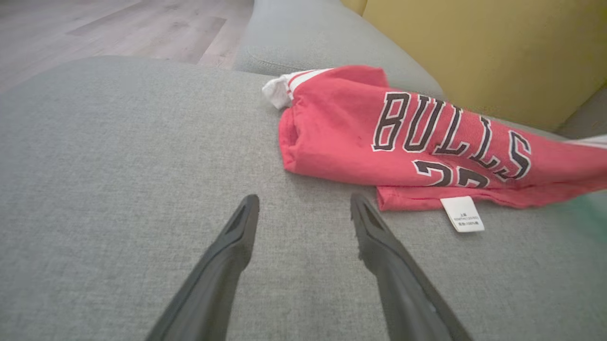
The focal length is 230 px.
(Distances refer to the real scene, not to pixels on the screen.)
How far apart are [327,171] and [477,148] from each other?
0.15 metres

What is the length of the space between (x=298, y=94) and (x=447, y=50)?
2.311 ft

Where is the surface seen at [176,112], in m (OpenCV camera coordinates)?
(-0.124, -0.067, 0.224)

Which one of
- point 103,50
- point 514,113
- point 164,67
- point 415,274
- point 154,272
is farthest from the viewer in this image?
point 103,50

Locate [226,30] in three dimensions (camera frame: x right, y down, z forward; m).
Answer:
(-0.571, -1.124, 1.696)

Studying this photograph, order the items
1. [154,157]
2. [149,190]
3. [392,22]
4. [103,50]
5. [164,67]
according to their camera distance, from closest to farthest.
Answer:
[149,190]
[154,157]
[164,67]
[392,22]
[103,50]

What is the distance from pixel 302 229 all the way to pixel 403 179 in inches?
3.64

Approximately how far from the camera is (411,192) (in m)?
0.19

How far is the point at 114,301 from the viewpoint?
11.2 centimetres

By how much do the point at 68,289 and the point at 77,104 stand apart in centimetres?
18.8

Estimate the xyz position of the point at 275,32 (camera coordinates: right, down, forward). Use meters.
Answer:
(-0.071, -0.374, 0.578)

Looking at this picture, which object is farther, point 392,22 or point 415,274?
point 392,22

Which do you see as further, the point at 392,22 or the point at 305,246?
the point at 392,22

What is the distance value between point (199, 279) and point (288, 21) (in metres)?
0.79

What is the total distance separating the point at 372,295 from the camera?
0.14m

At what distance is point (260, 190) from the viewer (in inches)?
6.86

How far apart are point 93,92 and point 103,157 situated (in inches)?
4.55

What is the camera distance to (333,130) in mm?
203

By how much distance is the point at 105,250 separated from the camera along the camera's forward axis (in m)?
0.13

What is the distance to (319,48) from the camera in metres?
0.55

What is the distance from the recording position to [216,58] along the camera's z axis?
1.29 m

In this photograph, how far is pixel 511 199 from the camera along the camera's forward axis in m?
0.22

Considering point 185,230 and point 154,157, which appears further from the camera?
point 154,157
